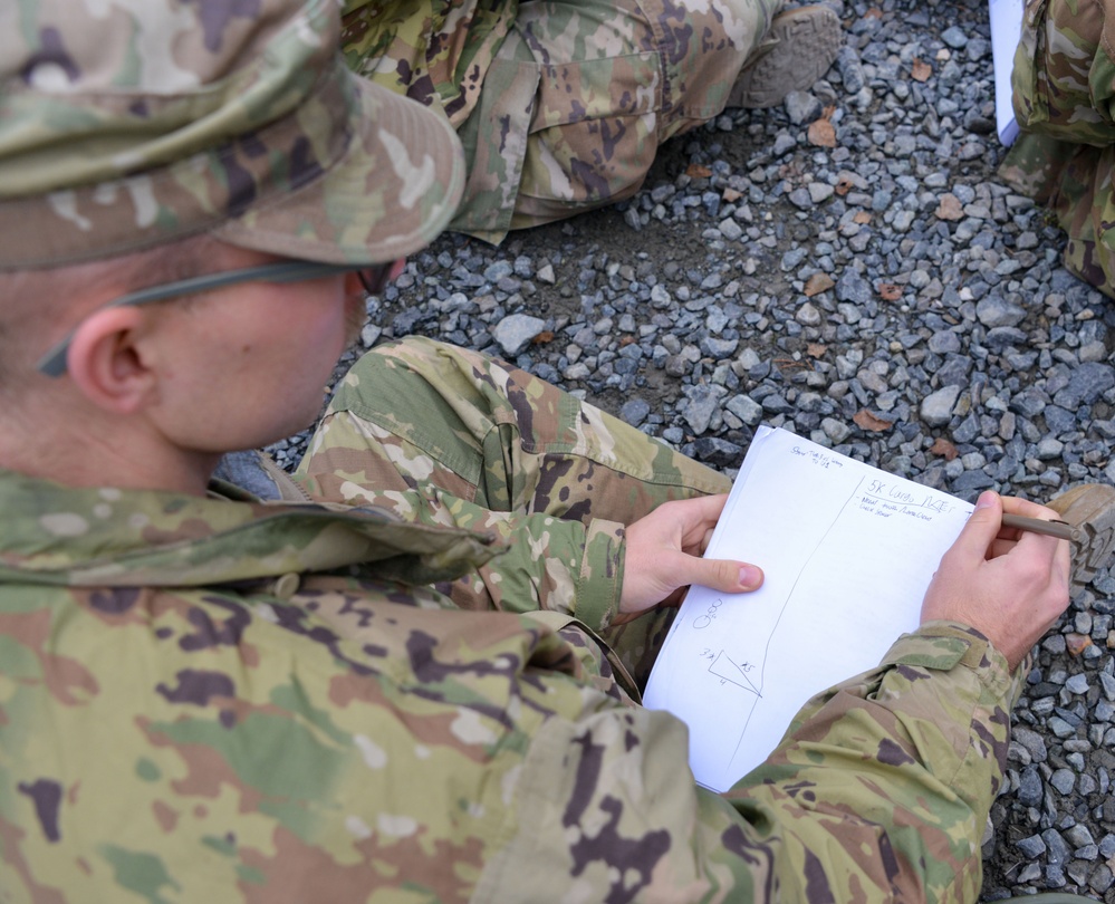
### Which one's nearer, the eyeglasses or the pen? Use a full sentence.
Of the eyeglasses and the pen, the lower depth value goes to the eyeglasses.

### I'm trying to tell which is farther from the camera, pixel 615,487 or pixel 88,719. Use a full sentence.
Between pixel 615,487 and pixel 88,719, the one lying at greater depth is pixel 615,487.

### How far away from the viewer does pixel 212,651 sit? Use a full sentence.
Pixel 212,651 appears at a camera distance of 0.692 meters.

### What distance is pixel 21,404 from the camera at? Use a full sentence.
Pixel 21,404 appears at a camera distance of 0.706 meters.

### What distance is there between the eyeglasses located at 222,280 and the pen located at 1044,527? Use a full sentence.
Between the eyeglasses located at 222,280 and the pen located at 1044,527, the distance is 0.533 meters.

